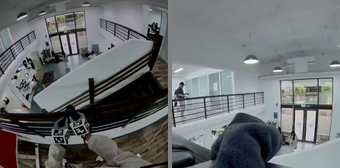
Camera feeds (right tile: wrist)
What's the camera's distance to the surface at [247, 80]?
679 centimetres.
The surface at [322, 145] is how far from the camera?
128 centimetres.
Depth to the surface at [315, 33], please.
421 centimetres.
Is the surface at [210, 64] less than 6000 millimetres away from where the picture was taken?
Yes.
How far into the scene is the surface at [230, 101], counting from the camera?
552 centimetres.
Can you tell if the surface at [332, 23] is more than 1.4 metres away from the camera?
Yes.
